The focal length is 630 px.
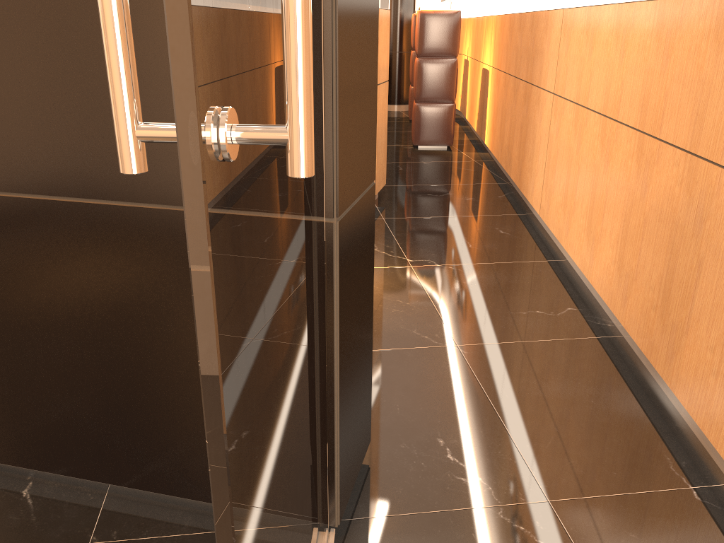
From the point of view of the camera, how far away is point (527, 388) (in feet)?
8.19

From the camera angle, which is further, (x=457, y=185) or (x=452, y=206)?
(x=457, y=185)

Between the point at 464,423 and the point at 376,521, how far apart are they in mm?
585

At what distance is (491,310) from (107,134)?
218 cm

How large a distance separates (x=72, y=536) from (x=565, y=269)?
115 inches

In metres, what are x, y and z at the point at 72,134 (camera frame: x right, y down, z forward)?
(-0.68, -0.32, 1.48)

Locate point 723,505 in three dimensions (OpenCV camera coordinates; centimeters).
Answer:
(109, 71, 190)

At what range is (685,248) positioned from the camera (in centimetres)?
222

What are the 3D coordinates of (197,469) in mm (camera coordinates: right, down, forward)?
(-464, 557, 1768)

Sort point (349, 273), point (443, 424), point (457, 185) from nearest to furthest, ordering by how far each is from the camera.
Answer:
point (349, 273) → point (443, 424) → point (457, 185)

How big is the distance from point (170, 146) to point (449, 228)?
3198 mm

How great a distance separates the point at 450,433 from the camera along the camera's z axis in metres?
2.21

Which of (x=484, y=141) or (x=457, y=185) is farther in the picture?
(x=484, y=141)

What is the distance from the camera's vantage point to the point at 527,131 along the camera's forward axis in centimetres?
486

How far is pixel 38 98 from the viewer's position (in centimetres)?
147

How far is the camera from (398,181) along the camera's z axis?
19.0 feet

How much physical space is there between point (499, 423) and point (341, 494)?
0.79m

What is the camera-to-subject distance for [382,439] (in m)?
2.18

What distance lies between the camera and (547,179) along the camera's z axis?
166 inches

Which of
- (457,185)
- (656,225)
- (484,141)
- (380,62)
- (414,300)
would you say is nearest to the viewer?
(656,225)

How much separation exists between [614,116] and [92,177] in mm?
2412

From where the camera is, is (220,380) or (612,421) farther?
(612,421)

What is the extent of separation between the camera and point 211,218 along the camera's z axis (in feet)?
1.68
